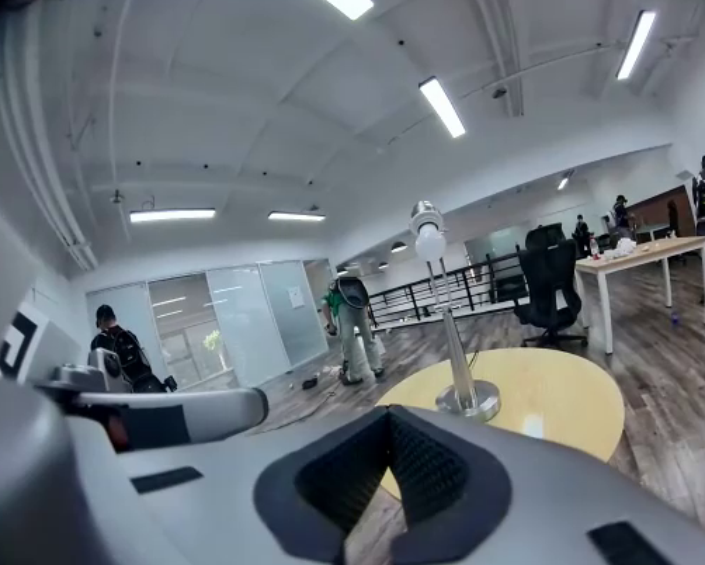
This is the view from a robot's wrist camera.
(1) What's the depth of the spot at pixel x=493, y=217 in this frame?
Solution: 5.55 metres.
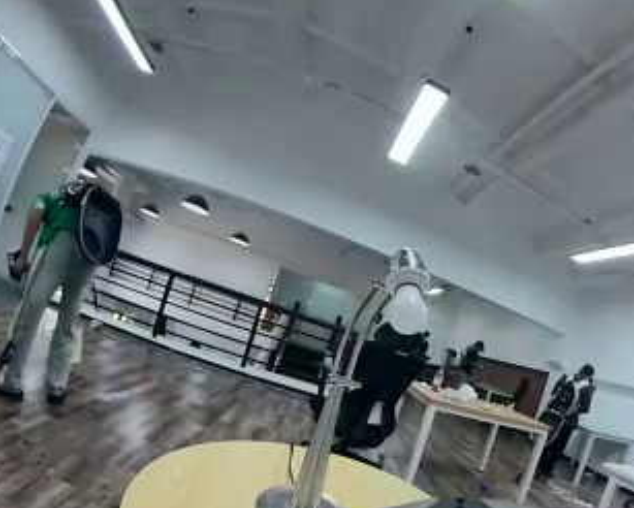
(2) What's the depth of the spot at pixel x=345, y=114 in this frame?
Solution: 4.20 metres.
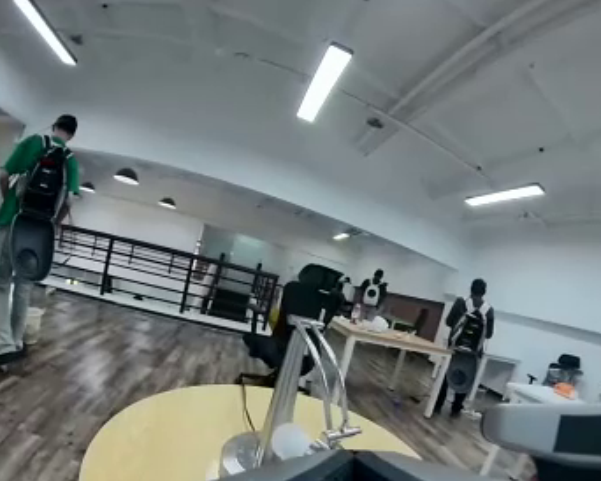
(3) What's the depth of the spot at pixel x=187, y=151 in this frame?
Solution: 4.04 metres.
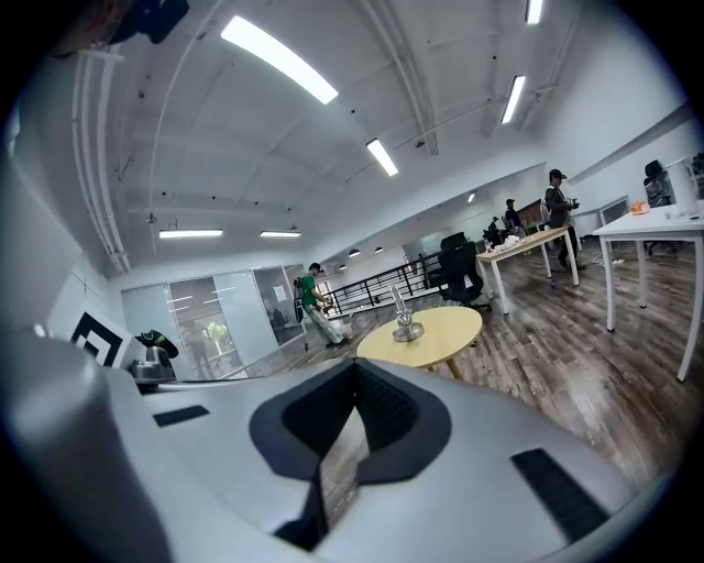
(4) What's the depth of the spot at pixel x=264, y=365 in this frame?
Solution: 3.15 metres.
